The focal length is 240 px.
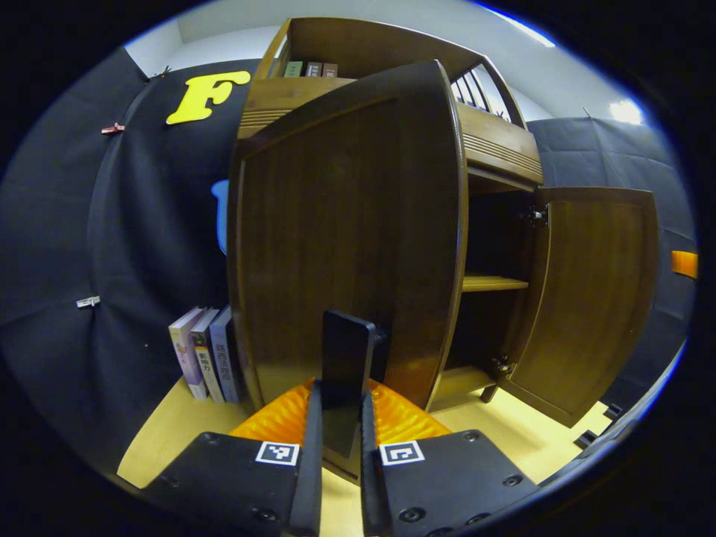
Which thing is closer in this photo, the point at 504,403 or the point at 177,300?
the point at 504,403

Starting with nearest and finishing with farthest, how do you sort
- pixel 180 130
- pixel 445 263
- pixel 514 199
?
1. pixel 445 263
2. pixel 514 199
3. pixel 180 130

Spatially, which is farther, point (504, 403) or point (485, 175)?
point (504, 403)

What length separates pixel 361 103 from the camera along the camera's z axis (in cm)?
6.9

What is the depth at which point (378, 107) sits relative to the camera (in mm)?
67

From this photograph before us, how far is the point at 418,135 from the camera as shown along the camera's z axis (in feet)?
0.207

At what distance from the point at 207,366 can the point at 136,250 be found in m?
0.189

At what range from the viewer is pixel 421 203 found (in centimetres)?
6.7

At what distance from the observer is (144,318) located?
0.205 metres

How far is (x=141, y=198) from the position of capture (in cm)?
18.3

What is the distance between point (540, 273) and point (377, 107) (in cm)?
14.8

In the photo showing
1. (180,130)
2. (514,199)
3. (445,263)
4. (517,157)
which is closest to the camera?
(445,263)

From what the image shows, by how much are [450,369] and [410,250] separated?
0.157 metres

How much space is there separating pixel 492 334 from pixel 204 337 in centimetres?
22.7

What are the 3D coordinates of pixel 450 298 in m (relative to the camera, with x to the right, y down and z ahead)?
(0.027, 0.010, 0.066)

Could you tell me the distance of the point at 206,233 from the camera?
0.733 feet

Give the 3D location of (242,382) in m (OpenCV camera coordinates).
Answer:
(-0.101, 0.116, 0.172)

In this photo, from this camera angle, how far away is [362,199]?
7.9 cm

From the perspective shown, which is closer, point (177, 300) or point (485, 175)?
point (485, 175)

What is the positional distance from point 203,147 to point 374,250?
0.271 meters

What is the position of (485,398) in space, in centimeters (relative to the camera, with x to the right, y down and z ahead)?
(12.0, 13.3, 16.5)

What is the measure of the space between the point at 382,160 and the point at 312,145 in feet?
0.105

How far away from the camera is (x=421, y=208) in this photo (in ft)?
0.222
